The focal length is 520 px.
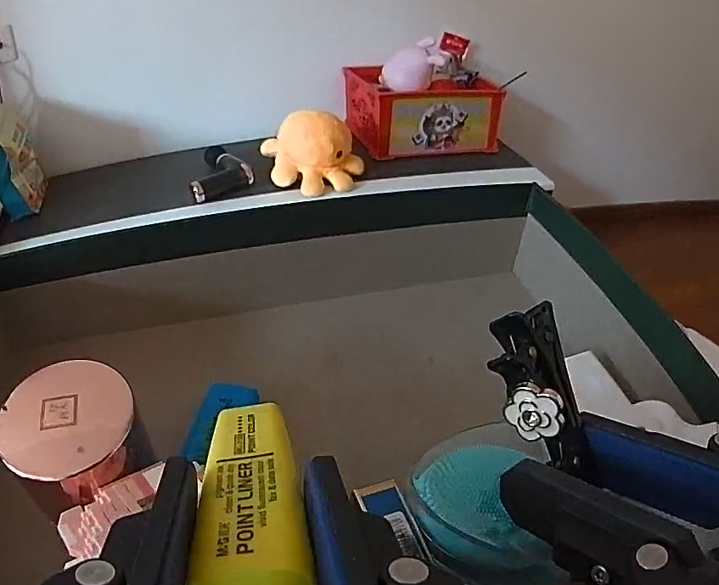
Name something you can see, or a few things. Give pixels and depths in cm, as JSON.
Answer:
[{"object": "yellow highlighter", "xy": [249, 545], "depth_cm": 9.0}]

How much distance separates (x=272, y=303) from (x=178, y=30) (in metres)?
1.005

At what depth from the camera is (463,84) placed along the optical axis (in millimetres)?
1176

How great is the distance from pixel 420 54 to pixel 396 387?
1.051m

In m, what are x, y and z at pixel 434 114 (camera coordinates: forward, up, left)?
(1.116, 0.394, -0.178)

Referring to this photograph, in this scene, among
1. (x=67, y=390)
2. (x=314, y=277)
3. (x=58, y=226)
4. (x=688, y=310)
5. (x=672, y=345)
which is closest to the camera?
(x=67, y=390)

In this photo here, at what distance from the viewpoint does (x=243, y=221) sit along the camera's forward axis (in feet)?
0.732

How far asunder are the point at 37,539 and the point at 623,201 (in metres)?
2.114

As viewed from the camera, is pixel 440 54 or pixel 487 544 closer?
pixel 487 544

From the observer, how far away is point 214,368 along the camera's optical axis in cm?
22.0

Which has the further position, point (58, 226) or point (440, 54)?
point (440, 54)

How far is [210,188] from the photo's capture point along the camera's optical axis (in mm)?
952

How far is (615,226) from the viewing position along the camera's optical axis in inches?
72.90

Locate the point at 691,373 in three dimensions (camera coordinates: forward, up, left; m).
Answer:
(0.174, -0.027, -0.133)

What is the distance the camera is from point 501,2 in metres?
1.224

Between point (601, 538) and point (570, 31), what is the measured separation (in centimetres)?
161.6

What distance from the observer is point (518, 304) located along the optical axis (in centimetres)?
27.1

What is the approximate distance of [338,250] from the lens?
246mm
